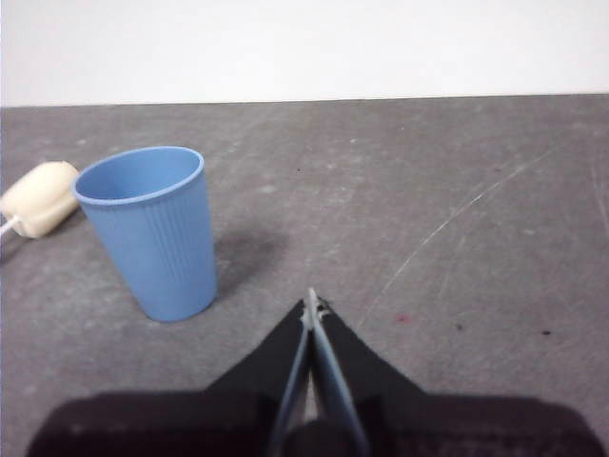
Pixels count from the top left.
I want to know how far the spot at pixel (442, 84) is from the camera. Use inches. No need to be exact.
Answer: 27 in
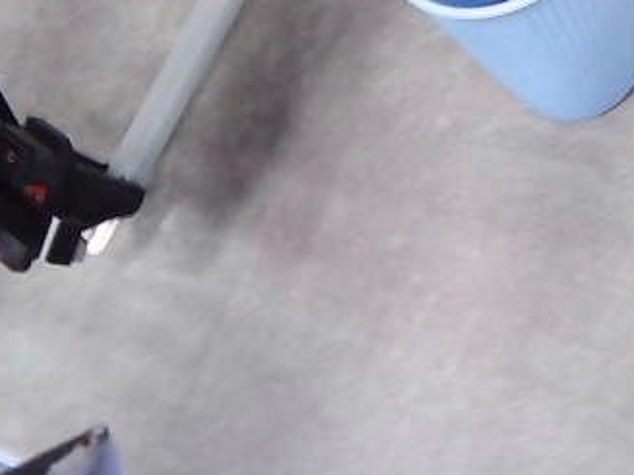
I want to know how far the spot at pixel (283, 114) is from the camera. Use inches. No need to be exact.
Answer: 18 in
